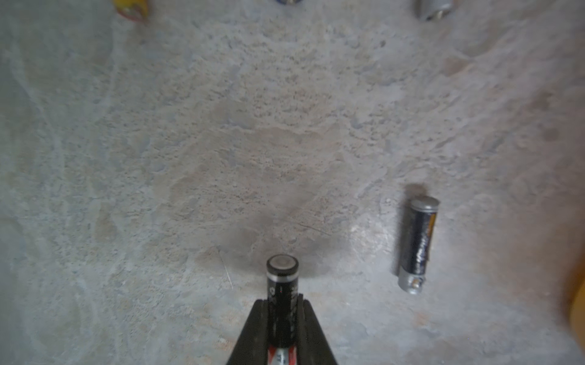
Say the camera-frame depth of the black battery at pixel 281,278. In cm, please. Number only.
8.1

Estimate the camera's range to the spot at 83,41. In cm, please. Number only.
8.0

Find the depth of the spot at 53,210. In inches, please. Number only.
4.2

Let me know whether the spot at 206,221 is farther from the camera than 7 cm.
yes

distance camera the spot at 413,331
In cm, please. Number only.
11.0

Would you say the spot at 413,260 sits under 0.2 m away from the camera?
yes

